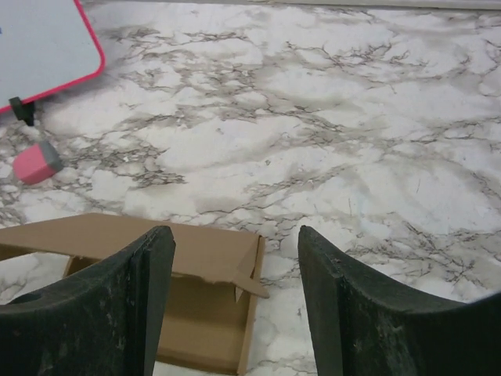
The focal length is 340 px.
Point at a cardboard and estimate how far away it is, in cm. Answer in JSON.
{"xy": [222, 301], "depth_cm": 35.5}
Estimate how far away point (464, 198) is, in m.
0.376
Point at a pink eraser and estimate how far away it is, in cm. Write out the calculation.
Position in the image: (37, 162)
Opposite edges: (15, 175), (57, 152)
Size in pixels = √((57 - 15)² + (175 - 152)²) = 48 px
Real size ≈ 5.7 cm
Depth = focal length · real size / size in pixels = 340 · 5.7 / 48 = 40.4 cm
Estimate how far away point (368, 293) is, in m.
0.075
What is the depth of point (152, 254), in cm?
11.5
